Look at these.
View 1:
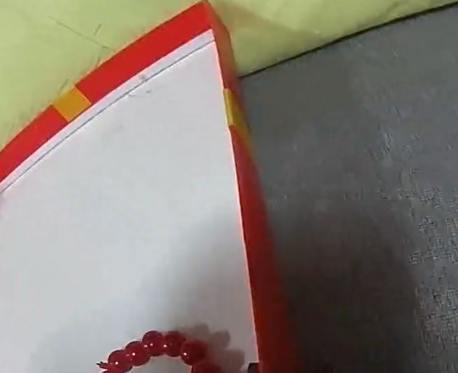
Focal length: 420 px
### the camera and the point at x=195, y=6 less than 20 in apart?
Yes

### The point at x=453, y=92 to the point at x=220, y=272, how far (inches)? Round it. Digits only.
5

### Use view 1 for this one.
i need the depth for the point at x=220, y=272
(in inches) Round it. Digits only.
6

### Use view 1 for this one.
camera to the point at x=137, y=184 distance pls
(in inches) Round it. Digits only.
9

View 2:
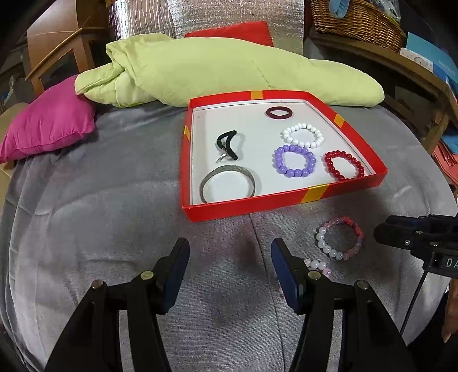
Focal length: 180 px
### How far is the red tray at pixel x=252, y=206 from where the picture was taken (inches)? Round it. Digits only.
7

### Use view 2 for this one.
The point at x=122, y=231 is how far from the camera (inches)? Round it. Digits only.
7

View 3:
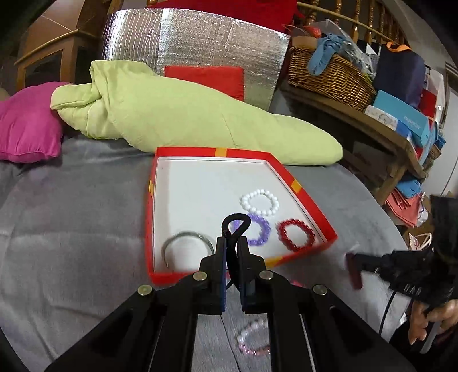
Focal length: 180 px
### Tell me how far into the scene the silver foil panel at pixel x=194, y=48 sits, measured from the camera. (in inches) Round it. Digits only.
25

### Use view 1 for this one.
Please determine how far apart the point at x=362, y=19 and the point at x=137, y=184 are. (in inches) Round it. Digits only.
6

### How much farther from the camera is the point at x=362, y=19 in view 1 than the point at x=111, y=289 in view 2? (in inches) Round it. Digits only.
7

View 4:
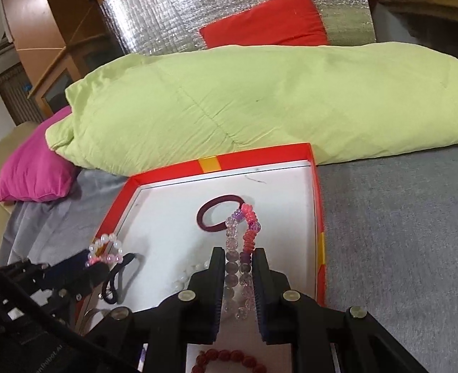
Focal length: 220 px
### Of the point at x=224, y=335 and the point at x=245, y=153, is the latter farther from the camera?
Yes

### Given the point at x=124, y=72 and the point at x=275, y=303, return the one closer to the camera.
point at x=275, y=303

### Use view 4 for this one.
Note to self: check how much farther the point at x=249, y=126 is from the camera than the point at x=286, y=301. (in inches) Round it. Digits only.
7

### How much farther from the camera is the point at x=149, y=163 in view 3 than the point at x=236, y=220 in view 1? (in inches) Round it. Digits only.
7

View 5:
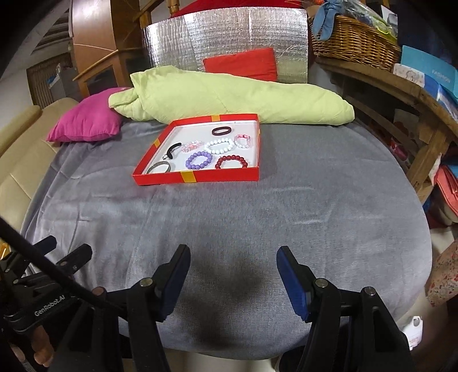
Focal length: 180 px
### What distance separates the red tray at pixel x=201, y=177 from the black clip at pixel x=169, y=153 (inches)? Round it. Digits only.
5

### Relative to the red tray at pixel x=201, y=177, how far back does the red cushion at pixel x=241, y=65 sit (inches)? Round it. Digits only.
18

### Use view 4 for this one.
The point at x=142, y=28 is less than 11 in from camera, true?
No

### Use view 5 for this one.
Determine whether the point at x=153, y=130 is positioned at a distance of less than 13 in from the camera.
No

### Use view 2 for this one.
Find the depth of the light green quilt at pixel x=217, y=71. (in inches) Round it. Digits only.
12

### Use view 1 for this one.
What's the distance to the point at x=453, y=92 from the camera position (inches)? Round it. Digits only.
7

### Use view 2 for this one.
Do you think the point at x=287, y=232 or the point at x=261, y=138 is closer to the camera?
point at x=287, y=232

